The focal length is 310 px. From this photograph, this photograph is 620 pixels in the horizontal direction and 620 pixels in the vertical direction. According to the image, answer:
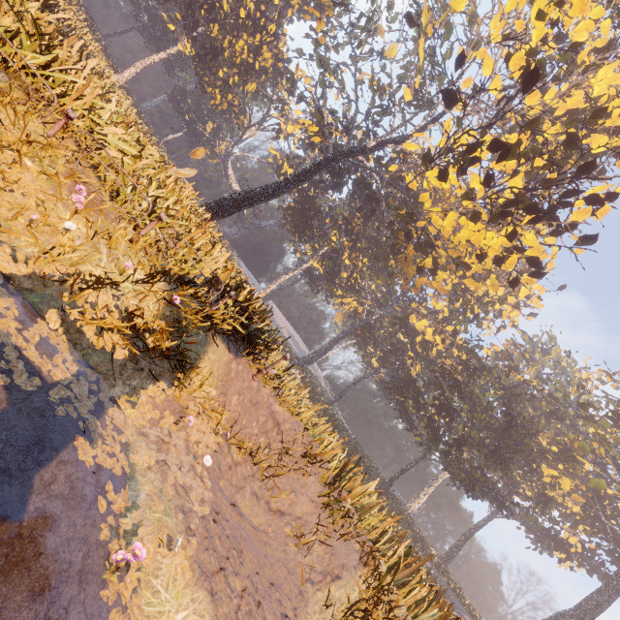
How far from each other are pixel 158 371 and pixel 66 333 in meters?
1.52

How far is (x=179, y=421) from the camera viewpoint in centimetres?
544

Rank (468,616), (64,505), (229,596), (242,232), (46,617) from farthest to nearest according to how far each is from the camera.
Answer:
(242,232)
(468,616)
(229,596)
(64,505)
(46,617)

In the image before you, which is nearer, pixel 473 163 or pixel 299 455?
pixel 299 455

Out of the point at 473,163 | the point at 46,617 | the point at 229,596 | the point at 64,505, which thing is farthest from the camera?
the point at 473,163

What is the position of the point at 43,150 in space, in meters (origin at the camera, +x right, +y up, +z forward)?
(-4.41, 2.63, 5.12)

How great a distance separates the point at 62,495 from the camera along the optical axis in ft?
9.38

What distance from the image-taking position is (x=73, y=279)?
4438mm

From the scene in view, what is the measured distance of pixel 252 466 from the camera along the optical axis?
6.74m

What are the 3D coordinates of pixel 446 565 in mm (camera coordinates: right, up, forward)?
(16671, -31265, 37969)

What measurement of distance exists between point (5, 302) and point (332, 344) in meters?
39.0

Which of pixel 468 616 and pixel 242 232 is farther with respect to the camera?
pixel 242 232

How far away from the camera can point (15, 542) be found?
230 cm

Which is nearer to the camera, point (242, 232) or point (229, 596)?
point (229, 596)

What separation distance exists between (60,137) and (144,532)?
20.9ft

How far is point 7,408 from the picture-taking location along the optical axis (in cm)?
283

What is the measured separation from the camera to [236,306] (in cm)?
755

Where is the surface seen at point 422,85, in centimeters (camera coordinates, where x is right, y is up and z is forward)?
(1006, 1998, 2762)

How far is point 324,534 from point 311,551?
1.77 feet

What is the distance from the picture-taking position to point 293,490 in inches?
284

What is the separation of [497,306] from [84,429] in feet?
150

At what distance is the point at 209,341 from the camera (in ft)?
21.7

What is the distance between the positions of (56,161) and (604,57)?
2721 cm
